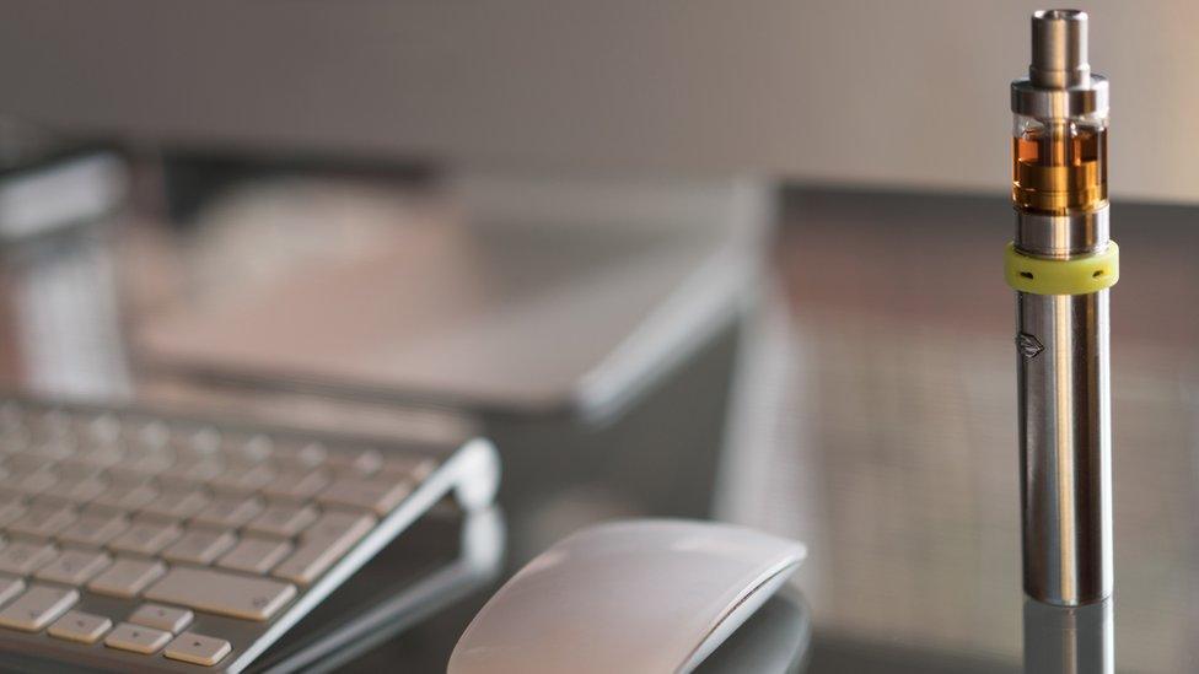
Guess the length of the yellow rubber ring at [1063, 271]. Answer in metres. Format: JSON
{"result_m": 0.026}

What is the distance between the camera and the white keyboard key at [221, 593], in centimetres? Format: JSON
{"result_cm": 56.6}

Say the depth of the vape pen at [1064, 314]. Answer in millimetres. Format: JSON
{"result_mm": 525}

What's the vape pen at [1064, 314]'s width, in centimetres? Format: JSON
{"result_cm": 1.9}

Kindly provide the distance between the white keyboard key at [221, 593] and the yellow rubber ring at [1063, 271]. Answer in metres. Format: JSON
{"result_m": 0.217}

